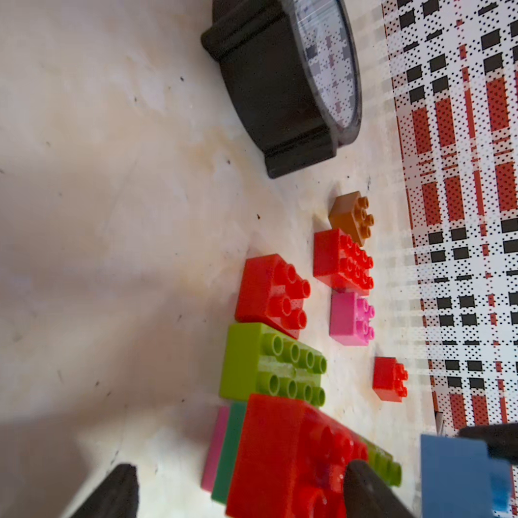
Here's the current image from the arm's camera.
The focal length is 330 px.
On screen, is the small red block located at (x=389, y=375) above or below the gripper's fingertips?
above
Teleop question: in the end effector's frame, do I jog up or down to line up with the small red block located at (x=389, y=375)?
down
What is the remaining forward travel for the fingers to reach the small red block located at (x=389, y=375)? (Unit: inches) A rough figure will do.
about 7 inches
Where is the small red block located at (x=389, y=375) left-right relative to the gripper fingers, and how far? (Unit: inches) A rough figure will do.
right 6 inches
